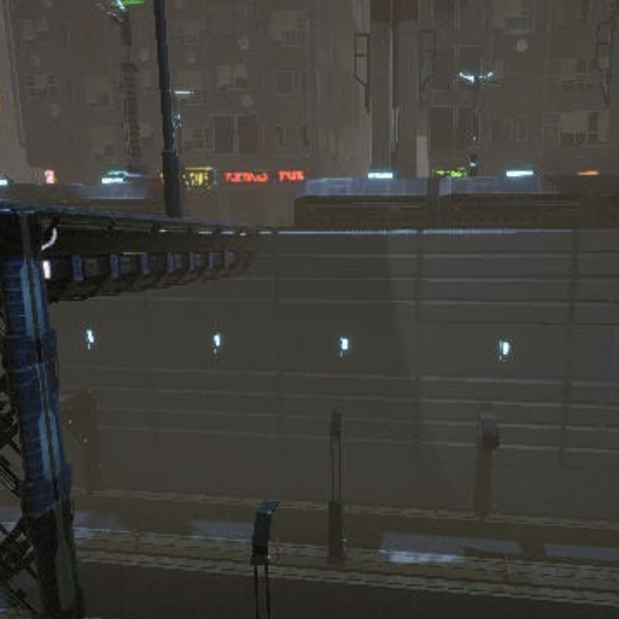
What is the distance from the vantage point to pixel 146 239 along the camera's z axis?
15.3 m

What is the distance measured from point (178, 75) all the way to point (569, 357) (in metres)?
28.3

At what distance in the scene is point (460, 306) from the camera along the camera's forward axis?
21.8m

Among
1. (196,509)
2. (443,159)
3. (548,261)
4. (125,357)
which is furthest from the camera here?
(443,159)

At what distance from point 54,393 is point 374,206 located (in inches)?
570

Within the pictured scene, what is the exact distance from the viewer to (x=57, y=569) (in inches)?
481

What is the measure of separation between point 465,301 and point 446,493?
27.6 feet

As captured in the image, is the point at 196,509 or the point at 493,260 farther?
the point at 196,509

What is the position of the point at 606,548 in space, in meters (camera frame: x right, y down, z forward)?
(11.28, 9.12, 19.17)

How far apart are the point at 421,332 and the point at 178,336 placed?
10712 mm

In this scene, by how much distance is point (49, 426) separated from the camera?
12105 millimetres

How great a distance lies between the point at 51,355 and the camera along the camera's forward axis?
12201mm

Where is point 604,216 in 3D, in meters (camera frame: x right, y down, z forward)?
(11.47, -3.56, 20.46)

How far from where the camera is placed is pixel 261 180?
34992 mm

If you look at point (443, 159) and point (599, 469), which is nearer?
point (599, 469)

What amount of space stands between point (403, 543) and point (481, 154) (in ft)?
68.1

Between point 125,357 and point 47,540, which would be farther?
point 125,357

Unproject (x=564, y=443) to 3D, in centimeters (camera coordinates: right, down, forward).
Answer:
(1054, 554, 2131)

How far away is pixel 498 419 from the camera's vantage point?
21851mm

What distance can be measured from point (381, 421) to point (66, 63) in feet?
95.8

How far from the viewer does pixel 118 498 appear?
2603 cm

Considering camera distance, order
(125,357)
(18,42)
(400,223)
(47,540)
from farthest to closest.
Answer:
(18,42), (125,357), (400,223), (47,540)

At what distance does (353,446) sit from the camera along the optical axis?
23.6m
